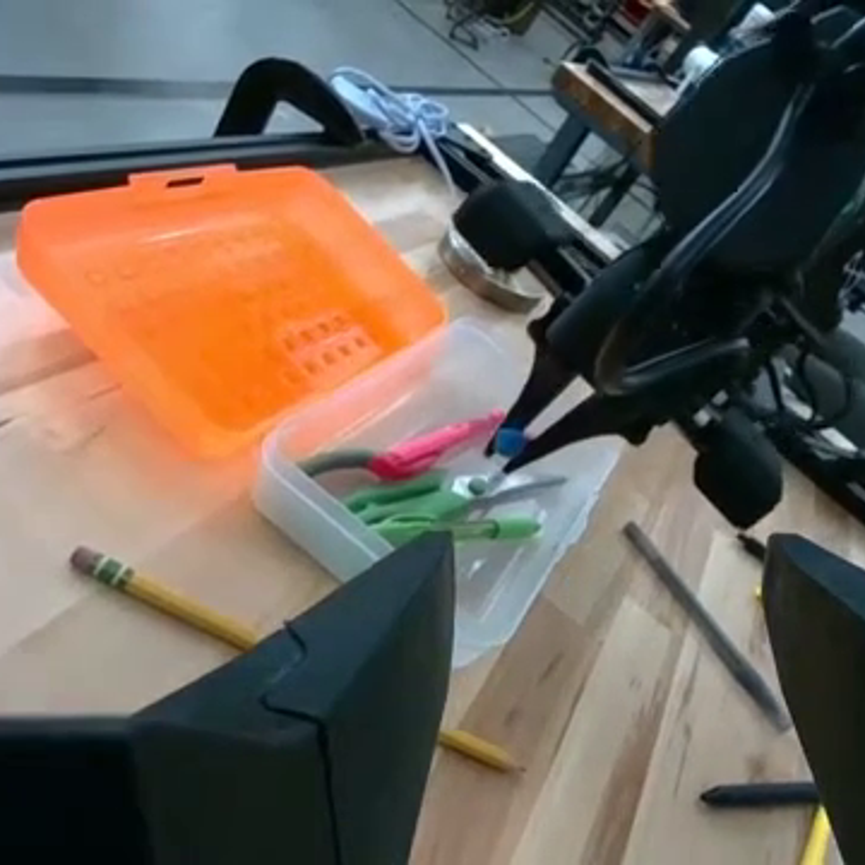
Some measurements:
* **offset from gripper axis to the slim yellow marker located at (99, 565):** left by 170 mm, down by 80 mm
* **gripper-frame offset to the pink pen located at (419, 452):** left by 78 mm, down by 87 mm, forward by 274 mm
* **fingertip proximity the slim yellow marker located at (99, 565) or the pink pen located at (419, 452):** slim yellow marker
